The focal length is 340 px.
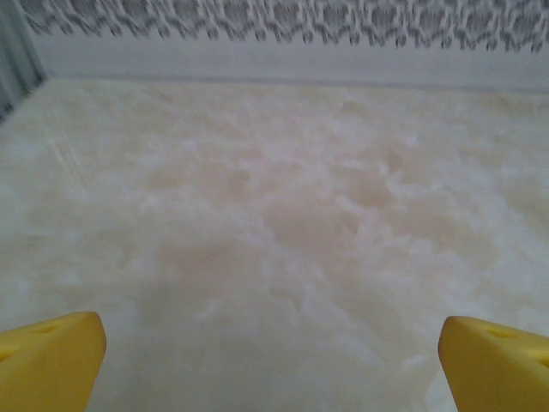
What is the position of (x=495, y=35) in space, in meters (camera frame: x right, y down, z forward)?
(0.288, -0.220, 0.424)

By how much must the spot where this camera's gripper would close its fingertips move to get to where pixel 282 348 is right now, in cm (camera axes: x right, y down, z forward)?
(0.7, 4.3, 9.3)

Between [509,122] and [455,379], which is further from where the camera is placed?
[509,122]

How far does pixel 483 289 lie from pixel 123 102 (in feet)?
1.250

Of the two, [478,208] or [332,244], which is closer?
[332,244]

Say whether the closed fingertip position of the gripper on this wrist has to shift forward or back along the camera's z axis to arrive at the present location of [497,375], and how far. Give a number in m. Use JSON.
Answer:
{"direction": "back", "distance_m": 0.022}

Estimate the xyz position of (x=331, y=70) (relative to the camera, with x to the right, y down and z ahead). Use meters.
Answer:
(0.084, -0.184, 0.449)

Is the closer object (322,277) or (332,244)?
(322,277)

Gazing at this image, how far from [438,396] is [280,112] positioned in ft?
0.963

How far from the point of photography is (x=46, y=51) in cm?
42.7

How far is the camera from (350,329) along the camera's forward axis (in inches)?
7.72

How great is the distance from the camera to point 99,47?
1.395ft

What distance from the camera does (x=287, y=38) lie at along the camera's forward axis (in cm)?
42.3

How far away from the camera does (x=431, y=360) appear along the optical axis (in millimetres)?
185

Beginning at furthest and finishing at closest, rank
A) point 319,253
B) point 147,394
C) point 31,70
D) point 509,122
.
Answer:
point 31,70
point 509,122
point 319,253
point 147,394

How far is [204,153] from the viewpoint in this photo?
312 millimetres

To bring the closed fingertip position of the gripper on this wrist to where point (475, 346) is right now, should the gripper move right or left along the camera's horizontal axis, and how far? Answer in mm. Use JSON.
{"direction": "right", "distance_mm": 48}

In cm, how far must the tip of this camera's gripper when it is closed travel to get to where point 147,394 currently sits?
11.2

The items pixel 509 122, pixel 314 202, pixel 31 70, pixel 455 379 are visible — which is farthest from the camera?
pixel 31 70

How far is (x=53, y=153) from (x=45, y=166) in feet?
0.067

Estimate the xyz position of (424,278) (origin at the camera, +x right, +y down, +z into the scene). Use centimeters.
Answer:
(10.3, 4.6, 22.3)

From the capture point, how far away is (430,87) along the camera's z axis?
44.0 cm

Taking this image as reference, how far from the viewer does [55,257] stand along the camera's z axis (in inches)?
8.82

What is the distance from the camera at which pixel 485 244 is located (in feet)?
0.806

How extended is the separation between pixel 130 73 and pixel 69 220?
265 mm

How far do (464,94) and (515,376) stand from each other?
43.9 centimetres

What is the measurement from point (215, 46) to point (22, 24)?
9.10 inches
